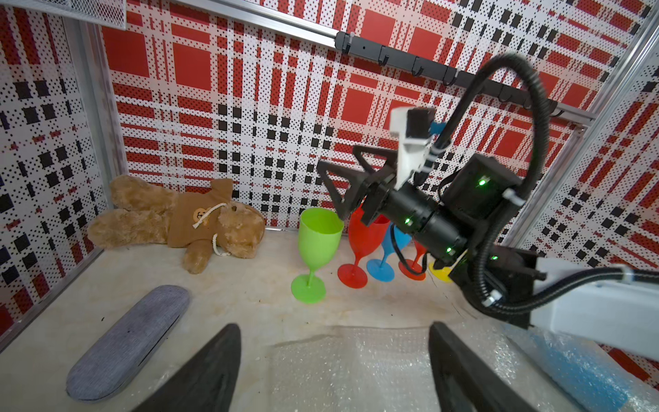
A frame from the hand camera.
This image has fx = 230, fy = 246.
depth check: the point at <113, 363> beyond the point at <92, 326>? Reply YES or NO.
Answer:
NO.
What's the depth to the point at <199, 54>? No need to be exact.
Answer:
~47 cm.
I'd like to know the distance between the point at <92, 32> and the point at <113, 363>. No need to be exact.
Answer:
~51 cm.
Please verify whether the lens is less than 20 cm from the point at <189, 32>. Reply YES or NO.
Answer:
NO.
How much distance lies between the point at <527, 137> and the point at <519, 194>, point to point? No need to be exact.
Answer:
~61 cm.
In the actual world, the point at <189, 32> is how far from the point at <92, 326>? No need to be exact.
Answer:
~50 cm.
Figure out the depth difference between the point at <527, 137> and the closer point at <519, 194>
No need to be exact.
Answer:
~45 cm.
